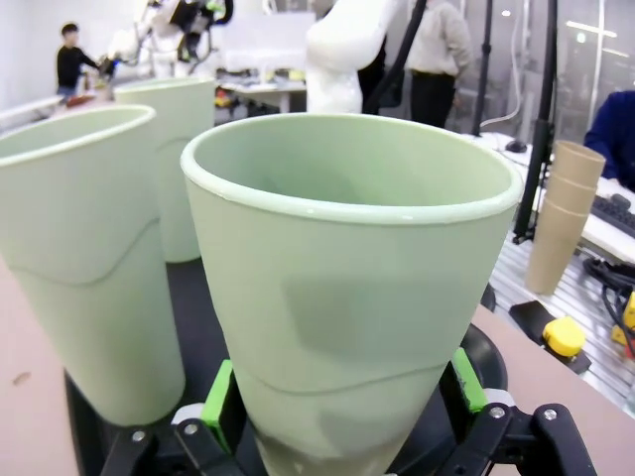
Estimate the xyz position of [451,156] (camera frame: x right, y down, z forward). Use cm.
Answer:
(4.4, -2.8, 10.9)

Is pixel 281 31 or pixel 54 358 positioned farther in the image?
pixel 281 31

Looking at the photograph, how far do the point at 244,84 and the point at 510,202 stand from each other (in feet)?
7.316

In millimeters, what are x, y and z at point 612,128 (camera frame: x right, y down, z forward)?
(966, -376, 850)

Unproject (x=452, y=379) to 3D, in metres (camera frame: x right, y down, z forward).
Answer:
(0.047, 0.047, 0.113)

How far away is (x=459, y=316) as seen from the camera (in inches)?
3.09

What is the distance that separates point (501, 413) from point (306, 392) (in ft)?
0.192

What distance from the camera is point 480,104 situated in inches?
42.89

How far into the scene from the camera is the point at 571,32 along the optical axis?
5.967ft

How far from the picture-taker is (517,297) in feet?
1.708

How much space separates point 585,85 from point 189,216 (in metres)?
2.830

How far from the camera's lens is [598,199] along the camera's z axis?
2.293 feet

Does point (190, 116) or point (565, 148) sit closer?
point (190, 116)

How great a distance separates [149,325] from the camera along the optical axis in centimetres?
14.3

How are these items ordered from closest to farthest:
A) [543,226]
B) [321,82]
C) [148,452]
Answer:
[148,452], [543,226], [321,82]

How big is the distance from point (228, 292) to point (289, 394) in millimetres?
32

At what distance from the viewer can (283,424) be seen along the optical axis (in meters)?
0.096

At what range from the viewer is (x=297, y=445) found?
0.102 m

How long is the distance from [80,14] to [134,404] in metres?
4.722

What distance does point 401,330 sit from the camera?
7.0 cm

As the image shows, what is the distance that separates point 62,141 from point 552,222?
0.586 metres

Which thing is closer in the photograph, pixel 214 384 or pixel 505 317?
pixel 214 384

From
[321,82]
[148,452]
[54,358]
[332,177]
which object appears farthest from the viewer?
[321,82]
